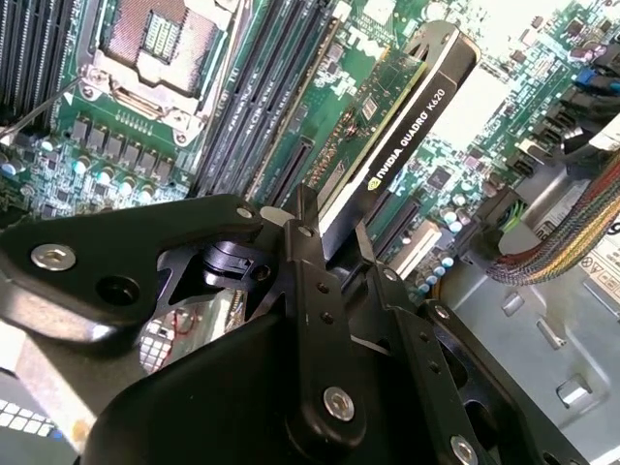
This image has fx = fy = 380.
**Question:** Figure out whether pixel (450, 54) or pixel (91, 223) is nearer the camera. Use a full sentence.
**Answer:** Of pixel (91, 223) and pixel (450, 54), the lower depth value goes to pixel (91, 223).

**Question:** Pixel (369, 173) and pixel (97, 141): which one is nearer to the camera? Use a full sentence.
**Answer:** Looking at pixel (369, 173) and pixel (97, 141), the camera sits closer to pixel (369, 173).

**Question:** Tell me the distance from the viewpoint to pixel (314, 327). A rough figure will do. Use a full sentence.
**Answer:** In this image, the depth of pixel (314, 327) is roughly 8 cm.

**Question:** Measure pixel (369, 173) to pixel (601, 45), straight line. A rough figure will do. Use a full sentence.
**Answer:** As the crow flies, pixel (369, 173) to pixel (601, 45) is 18 cm.

